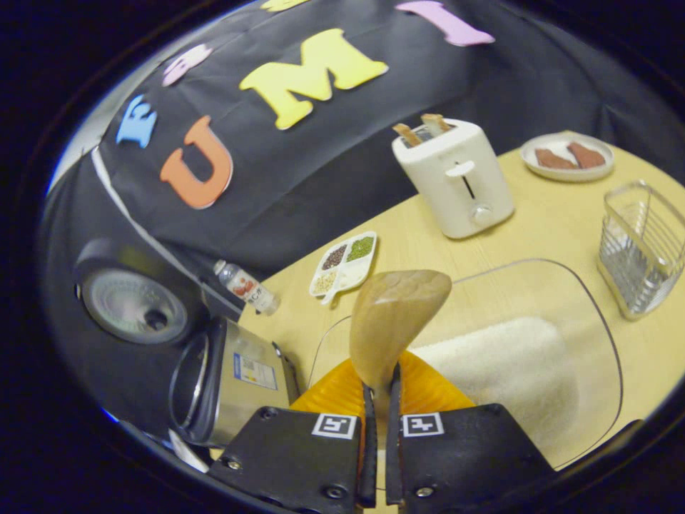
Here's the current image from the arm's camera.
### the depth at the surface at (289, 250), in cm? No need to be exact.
79 centimetres.

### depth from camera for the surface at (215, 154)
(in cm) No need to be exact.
60 centimetres.

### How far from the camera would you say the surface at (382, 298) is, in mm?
78 millimetres.

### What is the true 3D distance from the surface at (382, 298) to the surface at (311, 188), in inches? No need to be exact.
25 inches.

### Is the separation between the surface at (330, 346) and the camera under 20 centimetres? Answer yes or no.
No.

